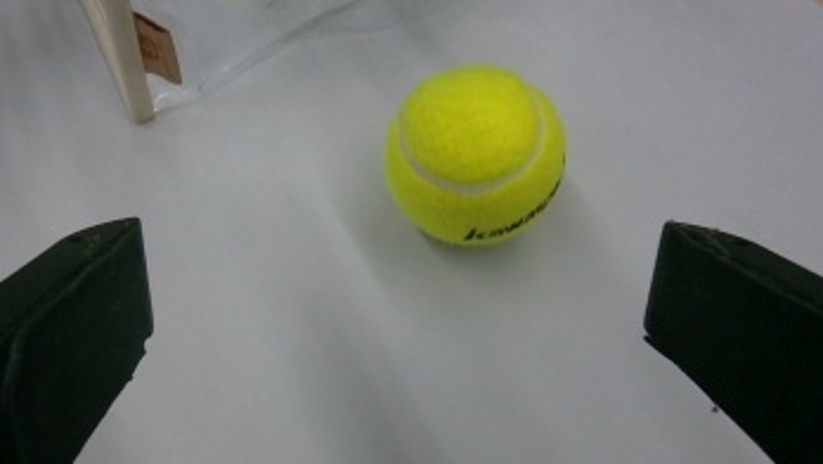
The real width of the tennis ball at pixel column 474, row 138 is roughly 6.0 cm.
